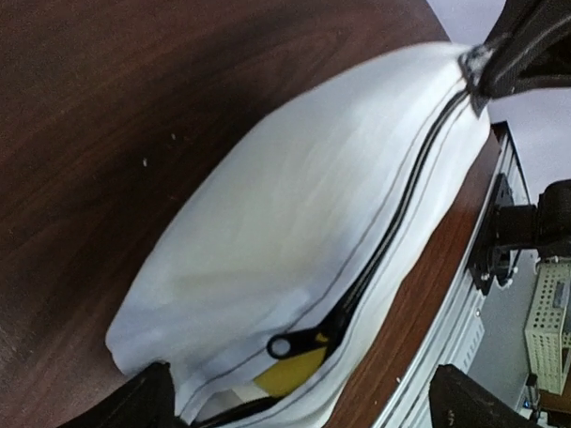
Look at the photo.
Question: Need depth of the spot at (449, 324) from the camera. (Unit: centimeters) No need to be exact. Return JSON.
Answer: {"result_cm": 31}

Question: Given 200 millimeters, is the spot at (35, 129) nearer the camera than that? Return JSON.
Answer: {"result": true}

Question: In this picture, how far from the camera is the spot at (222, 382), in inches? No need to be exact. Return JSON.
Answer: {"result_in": 4}

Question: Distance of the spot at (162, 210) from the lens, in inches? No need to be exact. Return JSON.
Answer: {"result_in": 6}

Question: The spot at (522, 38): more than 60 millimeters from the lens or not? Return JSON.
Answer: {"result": true}

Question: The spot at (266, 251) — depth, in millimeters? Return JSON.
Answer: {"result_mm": 94}

